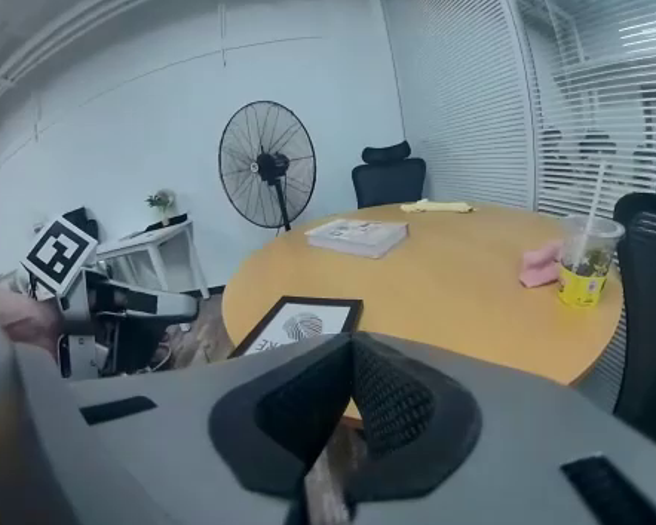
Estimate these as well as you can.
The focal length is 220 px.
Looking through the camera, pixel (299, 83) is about 146 centimetres away.
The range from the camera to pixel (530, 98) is 47 centimetres.
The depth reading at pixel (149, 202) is 159 centimetres.
